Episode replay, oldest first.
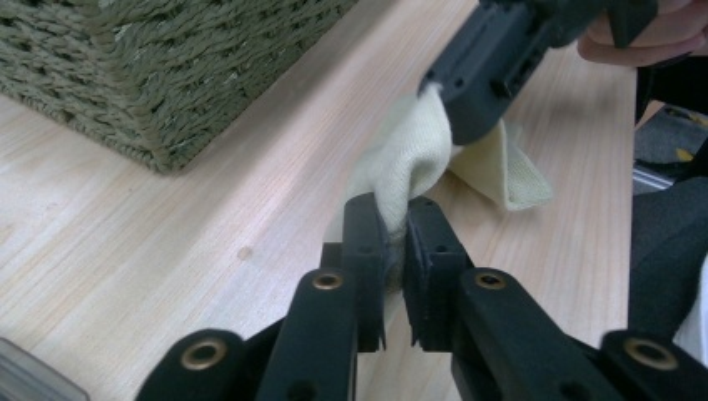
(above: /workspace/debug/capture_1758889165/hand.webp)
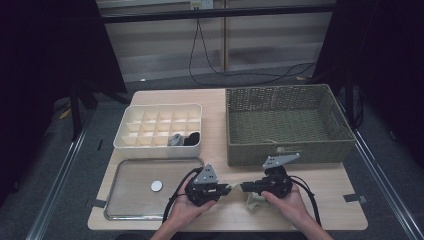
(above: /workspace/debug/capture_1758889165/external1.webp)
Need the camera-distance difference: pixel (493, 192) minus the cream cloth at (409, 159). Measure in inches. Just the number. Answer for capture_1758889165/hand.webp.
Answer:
2.7
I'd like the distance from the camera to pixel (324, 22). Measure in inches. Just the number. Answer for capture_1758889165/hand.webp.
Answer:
9.2
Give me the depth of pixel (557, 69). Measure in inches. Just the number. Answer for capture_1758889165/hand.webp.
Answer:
9.7
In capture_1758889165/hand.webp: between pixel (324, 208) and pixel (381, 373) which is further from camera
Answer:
pixel (324, 208)
